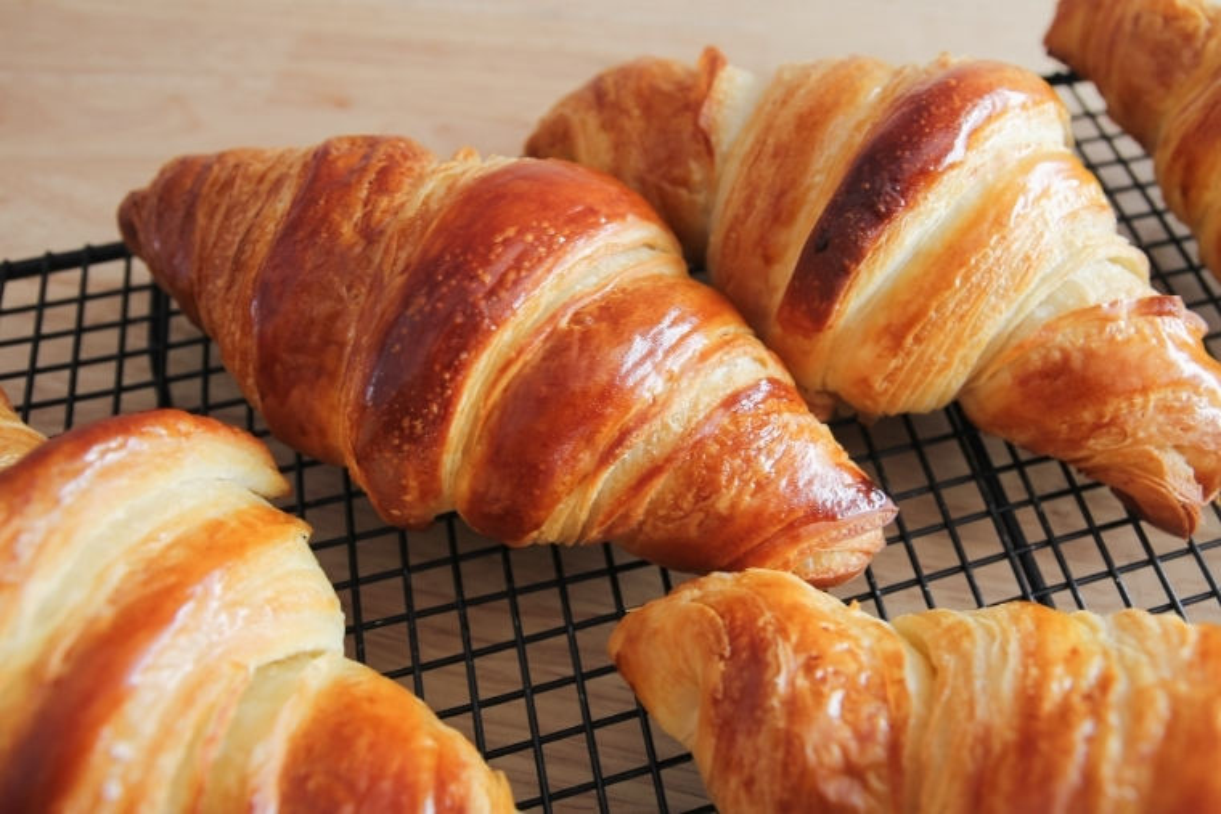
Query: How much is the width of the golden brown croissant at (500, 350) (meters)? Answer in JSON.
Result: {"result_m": 0.067}
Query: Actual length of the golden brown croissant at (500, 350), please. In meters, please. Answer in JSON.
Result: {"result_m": 0.140}
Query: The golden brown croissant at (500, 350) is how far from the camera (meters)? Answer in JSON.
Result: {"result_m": 0.255}
